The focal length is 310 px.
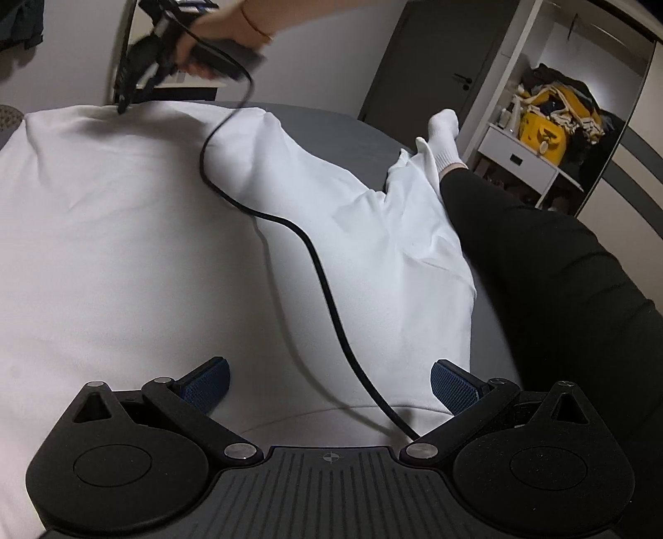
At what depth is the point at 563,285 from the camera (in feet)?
0.78

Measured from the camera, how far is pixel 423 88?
1.83 metres

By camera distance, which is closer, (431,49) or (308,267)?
(308,267)

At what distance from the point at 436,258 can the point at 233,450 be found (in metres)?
0.27

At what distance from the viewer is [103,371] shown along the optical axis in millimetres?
114

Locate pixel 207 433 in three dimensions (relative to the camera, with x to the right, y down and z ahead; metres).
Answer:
(-0.032, 0.037, 0.068)

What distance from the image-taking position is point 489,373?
216mm

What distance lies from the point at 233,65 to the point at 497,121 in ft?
5.56

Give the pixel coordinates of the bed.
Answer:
(332, 116)

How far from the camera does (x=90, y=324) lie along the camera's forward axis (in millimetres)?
126

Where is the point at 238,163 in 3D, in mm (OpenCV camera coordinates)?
(-105, -139, 311)

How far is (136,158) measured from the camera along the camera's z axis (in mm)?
257

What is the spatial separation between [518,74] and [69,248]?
191.5 centimetres

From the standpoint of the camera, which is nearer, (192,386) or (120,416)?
(120,416)

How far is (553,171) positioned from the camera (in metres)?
1.22

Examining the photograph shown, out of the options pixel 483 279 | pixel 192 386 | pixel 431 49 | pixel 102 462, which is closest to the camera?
pixel 102 462

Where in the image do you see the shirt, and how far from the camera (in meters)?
(146, 248), 0.180 meters

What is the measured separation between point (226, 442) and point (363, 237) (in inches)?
9.08

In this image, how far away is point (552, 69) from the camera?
1.08 metres
